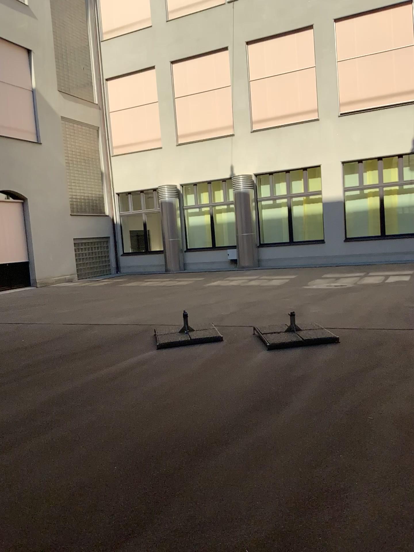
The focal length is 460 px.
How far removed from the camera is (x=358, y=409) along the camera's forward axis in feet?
11.6

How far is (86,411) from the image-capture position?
3.97 m

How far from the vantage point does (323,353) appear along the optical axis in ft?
16.2

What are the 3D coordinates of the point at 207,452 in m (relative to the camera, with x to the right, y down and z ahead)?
(-0.01, 1.20, 3.09)

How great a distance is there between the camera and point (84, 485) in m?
2.82

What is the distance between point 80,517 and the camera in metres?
2.51

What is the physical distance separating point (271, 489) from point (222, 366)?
89.5 inches

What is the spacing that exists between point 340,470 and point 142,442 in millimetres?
1397

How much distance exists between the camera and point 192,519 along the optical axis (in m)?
2.40

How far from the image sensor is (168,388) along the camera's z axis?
4.38 m

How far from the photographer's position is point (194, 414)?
3750 millimetres

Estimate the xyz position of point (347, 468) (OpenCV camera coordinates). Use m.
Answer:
(0.83, 1.15, 2.74)

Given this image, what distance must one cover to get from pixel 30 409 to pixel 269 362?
2.36m

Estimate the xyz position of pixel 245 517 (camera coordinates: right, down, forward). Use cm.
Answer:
(20, 125, 237)

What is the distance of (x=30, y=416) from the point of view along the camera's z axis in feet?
13.1
